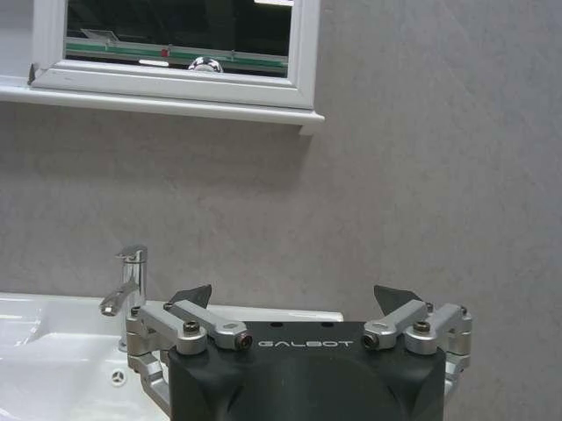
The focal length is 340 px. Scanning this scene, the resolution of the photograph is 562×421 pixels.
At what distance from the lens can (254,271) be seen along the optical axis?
711 mm

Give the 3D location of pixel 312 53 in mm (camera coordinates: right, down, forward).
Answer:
(63, -273, 586)

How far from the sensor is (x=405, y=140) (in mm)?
715

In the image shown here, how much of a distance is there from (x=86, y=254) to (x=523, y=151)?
942 mm

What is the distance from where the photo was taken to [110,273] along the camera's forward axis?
698 millimetres

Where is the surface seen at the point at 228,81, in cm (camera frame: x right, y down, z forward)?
(-8.0, -22.4, 58.2)

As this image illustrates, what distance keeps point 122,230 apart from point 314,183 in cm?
40.4

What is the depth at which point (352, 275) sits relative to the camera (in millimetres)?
724

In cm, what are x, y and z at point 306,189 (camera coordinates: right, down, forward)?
(6.5, -4.9, 71.0)

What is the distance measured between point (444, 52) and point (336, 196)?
37.8cm

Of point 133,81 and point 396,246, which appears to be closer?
point 133,81

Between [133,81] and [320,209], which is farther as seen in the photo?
[320,209]

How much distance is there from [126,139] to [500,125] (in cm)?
78.1

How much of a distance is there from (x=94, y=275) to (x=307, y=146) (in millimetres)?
512

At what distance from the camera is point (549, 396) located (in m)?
0.745

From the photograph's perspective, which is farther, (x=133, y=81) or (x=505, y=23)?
(x=505, y=23)

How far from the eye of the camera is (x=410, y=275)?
0.730m

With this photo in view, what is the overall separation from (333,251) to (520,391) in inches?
20.60

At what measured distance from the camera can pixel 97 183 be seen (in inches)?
27.16

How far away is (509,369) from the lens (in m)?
0.743

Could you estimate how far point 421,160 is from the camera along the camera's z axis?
28.27 inches
